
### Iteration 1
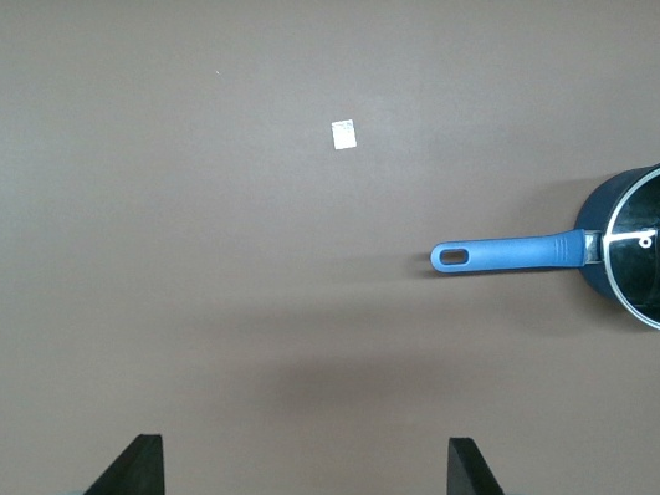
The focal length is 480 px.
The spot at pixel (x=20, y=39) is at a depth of 57 cm.
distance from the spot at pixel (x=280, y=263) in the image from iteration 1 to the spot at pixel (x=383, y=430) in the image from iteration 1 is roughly 24 cm
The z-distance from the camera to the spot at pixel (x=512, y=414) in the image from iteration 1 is 57 cm.

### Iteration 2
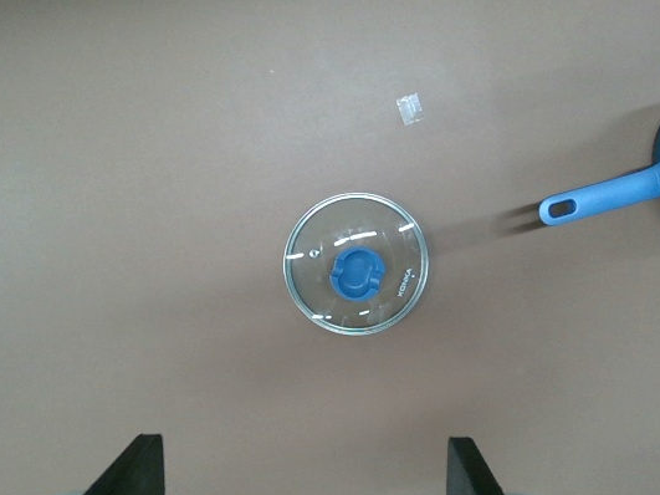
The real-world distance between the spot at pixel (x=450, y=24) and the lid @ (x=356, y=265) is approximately 29 cm.
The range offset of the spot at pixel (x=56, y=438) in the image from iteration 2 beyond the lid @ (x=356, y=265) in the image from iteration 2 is 9 cm.
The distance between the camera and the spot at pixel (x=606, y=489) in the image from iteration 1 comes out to 57 cm.
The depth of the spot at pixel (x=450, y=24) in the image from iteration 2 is 53 cm.
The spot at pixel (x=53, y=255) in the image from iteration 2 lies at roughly 57 cm from the camera.
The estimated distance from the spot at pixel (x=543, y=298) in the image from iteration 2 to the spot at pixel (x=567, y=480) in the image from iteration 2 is 25 cm.
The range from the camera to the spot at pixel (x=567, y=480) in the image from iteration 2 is 61 cm.
